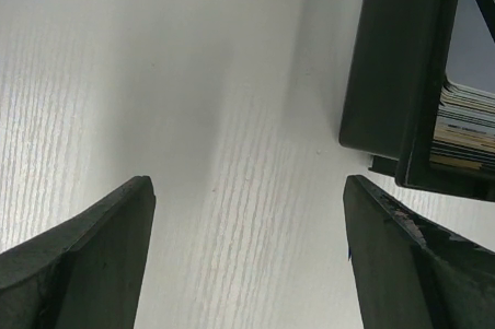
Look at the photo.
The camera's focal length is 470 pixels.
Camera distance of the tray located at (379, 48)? Approximately 0.217 m.
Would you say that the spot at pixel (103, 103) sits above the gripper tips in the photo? Yes.
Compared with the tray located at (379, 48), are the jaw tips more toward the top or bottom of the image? Bottom.
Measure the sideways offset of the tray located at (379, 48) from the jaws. Right: 0.060 m.
